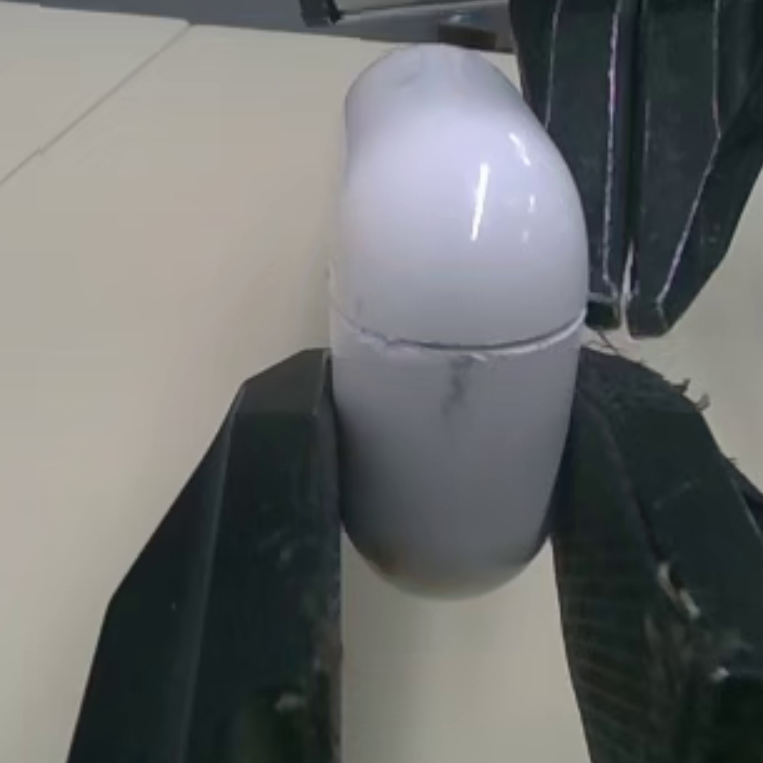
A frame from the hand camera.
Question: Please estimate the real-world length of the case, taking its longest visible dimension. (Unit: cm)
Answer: 4.7 centimetres

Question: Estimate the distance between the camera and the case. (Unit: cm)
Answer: 7.2 centimetres

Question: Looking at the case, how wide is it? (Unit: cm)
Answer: 2.0 centimetres

